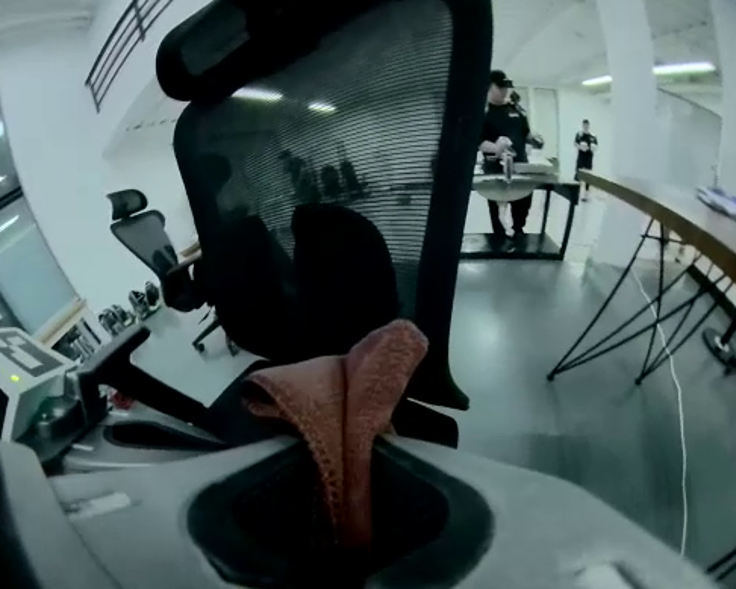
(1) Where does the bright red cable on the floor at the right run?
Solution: The cable is white, not red; it runs along the floor from near the pillar toward the camera.
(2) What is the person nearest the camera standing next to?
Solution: A table
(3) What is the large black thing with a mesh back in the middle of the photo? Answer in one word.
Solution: Chair
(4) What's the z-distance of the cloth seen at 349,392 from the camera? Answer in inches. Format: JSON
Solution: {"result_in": 3.6}
